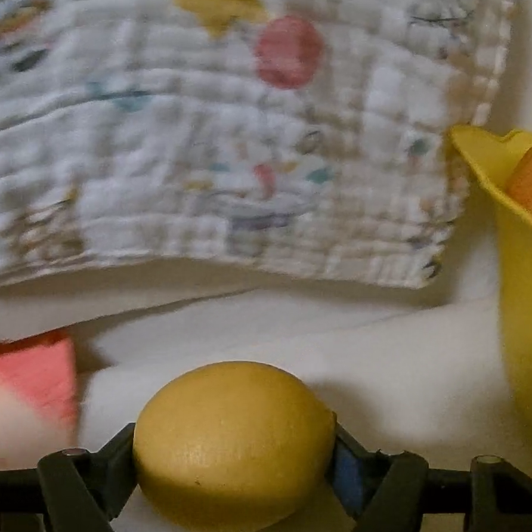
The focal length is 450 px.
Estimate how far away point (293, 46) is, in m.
0.124
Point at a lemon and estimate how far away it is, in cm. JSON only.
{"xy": [233, 445], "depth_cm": 10.4}
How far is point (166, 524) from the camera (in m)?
0.147
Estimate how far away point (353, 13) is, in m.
0.117
